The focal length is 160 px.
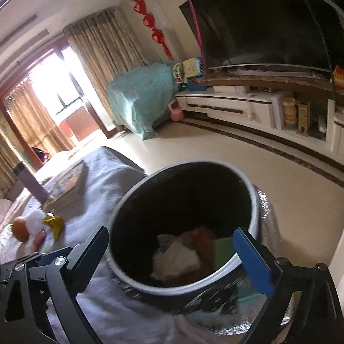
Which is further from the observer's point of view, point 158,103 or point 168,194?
point 158,103

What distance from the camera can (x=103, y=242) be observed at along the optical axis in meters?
0.092

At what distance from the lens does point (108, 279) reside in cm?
16.5

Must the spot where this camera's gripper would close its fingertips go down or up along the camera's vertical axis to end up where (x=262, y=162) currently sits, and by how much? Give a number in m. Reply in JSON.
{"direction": "up", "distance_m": 0.105}

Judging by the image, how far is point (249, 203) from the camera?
0.158 metres

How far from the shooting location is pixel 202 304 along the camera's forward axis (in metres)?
0.109

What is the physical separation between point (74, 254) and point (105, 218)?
196 millimetres

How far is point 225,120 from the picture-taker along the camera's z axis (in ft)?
4.156

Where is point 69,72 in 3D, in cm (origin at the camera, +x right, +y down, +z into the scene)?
(-154.6, -155.9, 178.7)

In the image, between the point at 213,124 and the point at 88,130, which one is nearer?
the point at 213,124

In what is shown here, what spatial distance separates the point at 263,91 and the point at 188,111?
0.934m

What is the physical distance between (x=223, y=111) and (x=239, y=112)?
0.493ft

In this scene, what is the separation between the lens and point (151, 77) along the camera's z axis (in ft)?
5.302

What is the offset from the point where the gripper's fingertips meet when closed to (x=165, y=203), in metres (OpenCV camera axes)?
(-0.009, 0.010, 0.149)

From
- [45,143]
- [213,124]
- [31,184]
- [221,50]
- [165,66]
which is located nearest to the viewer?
[31,184]

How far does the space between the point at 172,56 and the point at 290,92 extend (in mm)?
1398

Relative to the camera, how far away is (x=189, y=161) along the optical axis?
255mm

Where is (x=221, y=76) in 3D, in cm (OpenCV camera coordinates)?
(36.5, -71.3, 102.7)

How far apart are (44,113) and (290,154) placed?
4089 mm

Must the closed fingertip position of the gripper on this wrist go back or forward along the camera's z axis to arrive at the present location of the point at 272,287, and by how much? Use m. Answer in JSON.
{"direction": "back", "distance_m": 0.075}

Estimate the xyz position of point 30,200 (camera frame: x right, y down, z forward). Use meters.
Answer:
(-0.749, 0.138, 0.617)

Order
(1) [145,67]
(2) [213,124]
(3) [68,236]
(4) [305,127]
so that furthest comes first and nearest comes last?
(1) [145,67] → (2) [213,124] → (4) [305,127] → (3) [68,236]

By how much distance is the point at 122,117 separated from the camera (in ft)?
7.019

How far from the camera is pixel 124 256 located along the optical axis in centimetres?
18.8

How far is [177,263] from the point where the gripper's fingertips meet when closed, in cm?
11.3

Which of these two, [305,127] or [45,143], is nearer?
[305,127]

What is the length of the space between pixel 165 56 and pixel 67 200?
1970 millimetres
